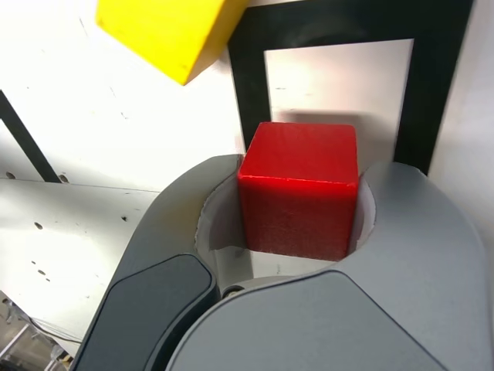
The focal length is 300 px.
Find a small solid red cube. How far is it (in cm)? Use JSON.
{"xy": [299, 173], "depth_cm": 10.1}
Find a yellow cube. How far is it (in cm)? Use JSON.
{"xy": [181, 36], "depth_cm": 10.6}
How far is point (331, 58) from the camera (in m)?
0.13
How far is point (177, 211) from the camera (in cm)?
8.9
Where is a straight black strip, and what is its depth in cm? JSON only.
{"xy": [45, 173], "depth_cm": 25.2}
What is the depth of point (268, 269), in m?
0.24
